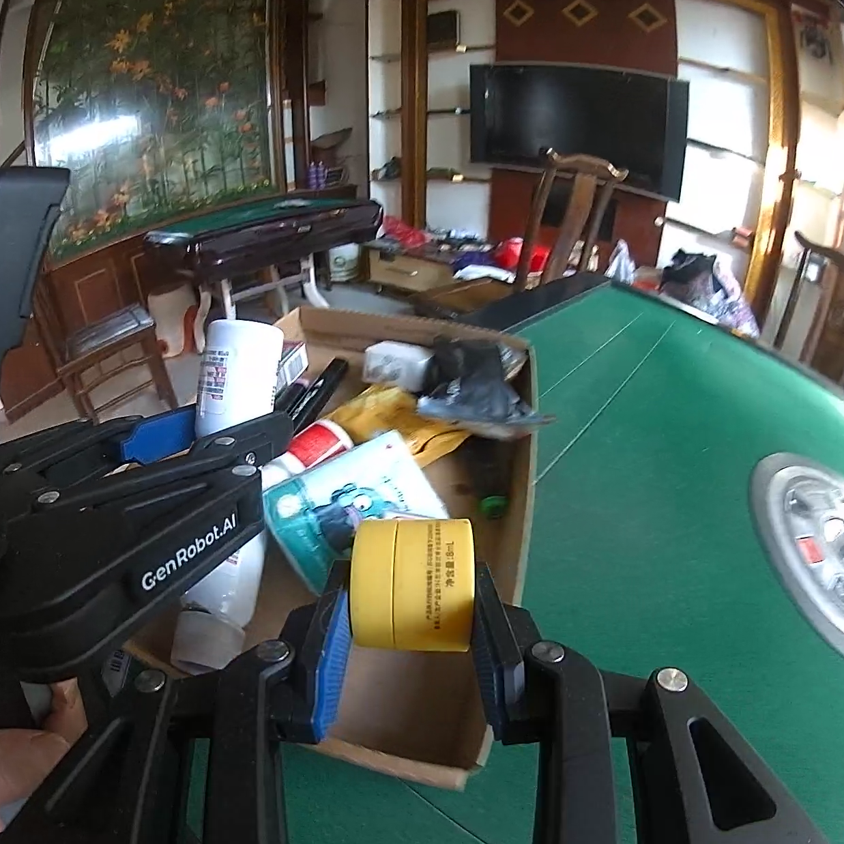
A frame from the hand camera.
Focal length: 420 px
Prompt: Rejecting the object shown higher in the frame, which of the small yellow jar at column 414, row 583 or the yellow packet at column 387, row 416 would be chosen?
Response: the small yellow jar

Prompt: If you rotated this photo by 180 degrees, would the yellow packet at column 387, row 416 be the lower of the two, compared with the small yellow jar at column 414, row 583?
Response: yes

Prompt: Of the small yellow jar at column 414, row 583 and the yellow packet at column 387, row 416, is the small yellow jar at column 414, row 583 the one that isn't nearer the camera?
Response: no

